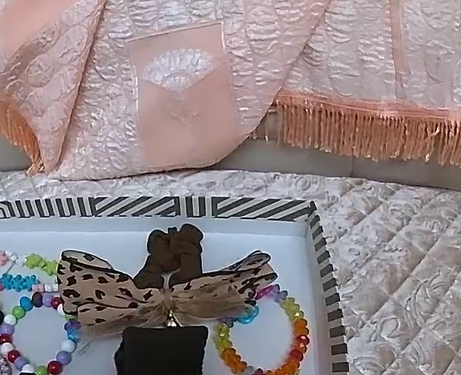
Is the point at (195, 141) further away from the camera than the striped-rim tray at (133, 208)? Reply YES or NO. YES
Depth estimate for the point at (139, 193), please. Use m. The depth is 0.413 metres.
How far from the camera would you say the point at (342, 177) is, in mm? 435 millimetres from the camera.
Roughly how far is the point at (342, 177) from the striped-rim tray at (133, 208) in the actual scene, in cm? I'd say 22.5 centimetres.
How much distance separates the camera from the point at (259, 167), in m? The depth is 0.437 metres.
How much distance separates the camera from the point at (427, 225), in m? The point at (427, 225) sits about 0.368 metres away.
